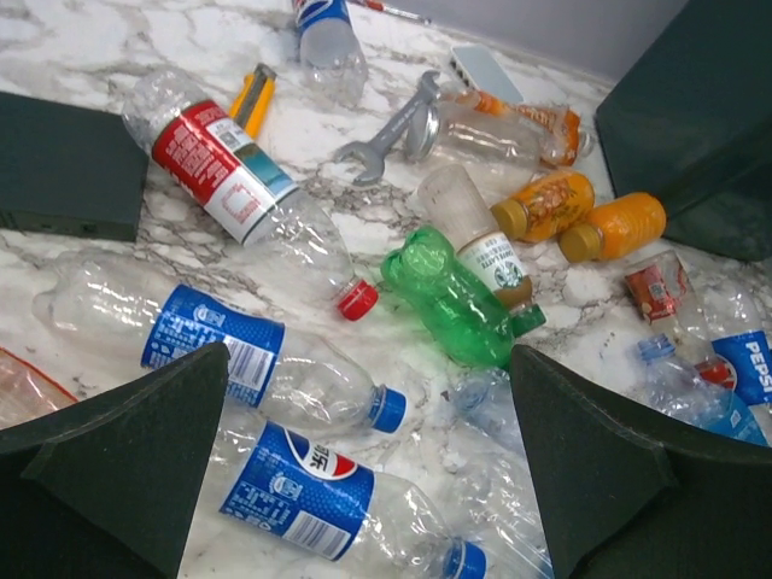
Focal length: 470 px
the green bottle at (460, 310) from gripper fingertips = 239 millimeters.
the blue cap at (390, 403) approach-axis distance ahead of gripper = 71 millimeters.
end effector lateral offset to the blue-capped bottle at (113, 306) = Left 153 millimeters.
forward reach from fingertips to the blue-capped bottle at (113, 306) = 88 millimeters.
